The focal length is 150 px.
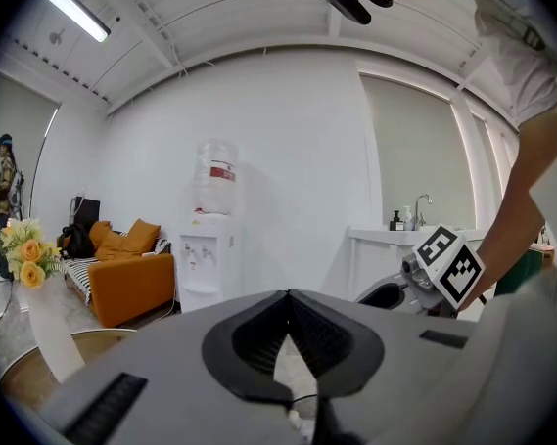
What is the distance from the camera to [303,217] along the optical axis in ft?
3.261

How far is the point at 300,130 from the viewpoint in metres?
1.020

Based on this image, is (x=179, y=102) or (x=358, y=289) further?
(x=179, y=102)

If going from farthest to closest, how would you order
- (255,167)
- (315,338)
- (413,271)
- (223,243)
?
(255,167) > (223,243) > (413,271) > (315,338)

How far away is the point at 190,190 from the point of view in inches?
44.74

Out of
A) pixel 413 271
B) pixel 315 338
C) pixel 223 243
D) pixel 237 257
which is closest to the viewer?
pixel 315 338

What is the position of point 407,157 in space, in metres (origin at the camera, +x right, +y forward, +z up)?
(1.166, 0.994, 0.576)

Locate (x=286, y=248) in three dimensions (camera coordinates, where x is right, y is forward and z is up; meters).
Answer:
(0.053, 1.005, -0.182)

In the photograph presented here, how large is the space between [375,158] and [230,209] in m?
1.113

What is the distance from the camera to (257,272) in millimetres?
1030

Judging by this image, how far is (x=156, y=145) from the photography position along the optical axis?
1.254 meters

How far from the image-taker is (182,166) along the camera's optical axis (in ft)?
3.823

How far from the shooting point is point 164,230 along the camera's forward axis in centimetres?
116.9

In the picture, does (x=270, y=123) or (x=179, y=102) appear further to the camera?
(x=179, y=102)

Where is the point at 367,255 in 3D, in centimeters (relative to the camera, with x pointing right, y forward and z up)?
(49.0, 73.3, -19.0)

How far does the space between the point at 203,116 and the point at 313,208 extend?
1370mm

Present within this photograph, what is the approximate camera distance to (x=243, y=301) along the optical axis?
0.092 meters

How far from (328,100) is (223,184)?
1.124m

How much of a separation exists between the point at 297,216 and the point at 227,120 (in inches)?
41.37

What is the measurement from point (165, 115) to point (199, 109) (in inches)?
21.04

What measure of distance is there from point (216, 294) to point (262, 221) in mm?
548

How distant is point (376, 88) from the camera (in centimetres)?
105.5
